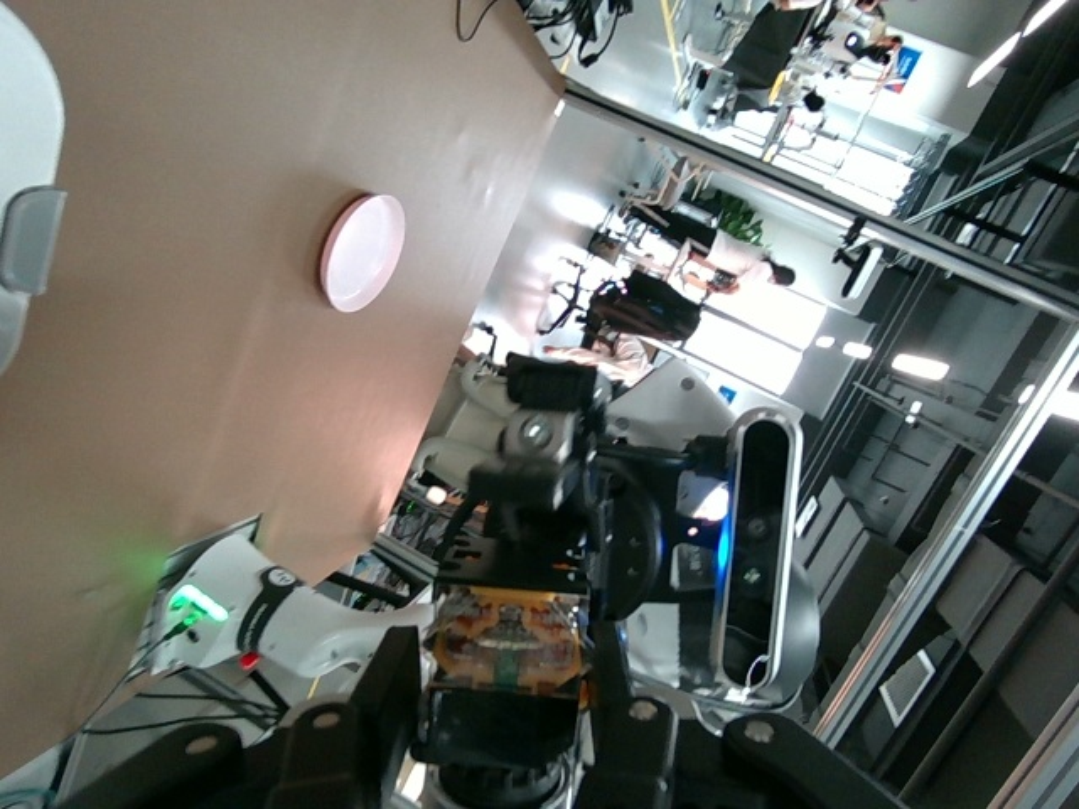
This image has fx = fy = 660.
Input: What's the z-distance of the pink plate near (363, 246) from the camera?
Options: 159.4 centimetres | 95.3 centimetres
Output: 95.3 centimetres
